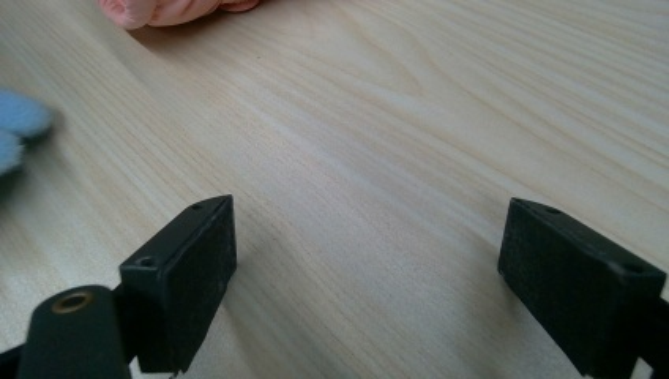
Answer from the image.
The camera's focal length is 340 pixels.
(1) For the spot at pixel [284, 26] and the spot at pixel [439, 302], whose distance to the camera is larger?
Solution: the spot at pixel [284, 26]
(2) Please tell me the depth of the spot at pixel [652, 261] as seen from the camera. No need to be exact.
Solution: 10 cm
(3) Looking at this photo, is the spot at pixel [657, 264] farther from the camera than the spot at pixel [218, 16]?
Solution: no
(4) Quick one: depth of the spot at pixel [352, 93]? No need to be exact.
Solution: 14 cm
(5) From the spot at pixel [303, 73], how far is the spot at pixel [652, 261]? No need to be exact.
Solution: 13 cm
